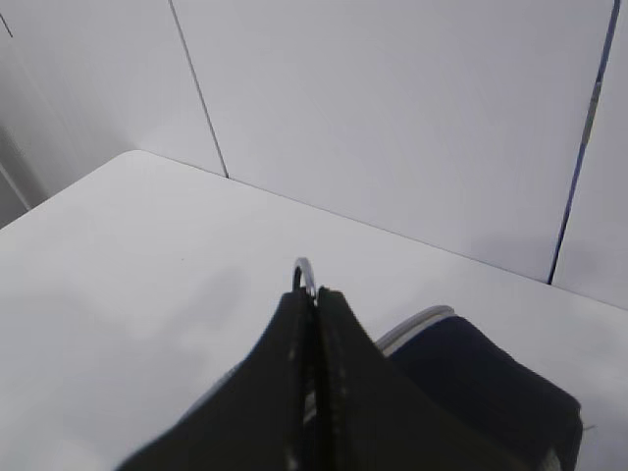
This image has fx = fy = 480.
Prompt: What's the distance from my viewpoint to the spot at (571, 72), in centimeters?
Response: 31.3 cm

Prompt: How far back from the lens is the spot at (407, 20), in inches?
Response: 14.2 in

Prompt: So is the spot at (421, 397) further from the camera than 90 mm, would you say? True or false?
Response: False

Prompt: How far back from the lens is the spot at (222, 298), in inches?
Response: 18.9 in

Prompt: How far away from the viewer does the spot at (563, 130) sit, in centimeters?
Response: 33.6 cm

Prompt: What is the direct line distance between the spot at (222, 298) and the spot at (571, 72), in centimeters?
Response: 35.3 cm

